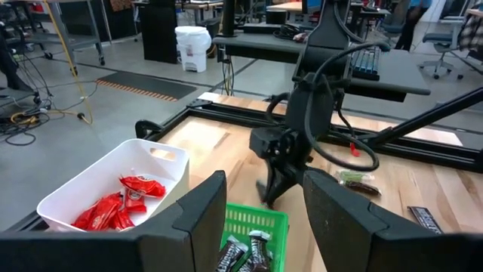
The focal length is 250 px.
the red-wrapped candy located at x=145, y=186 left or right of hand:
left
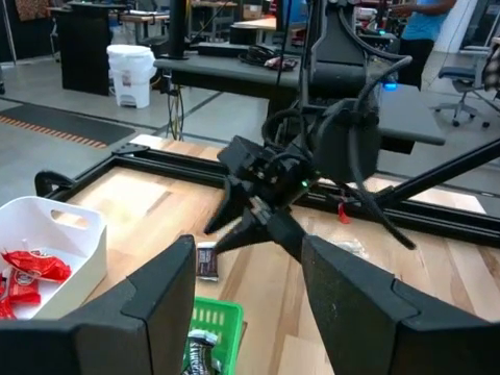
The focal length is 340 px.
the red candy located at x=44, y=266 left or right of hand:
left
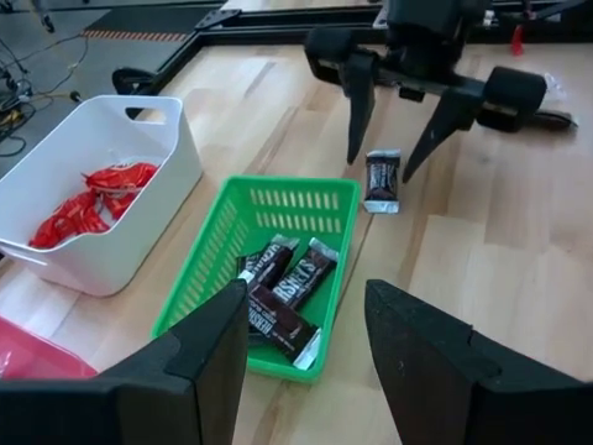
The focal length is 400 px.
the white bin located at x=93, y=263 left or right of hand:
left
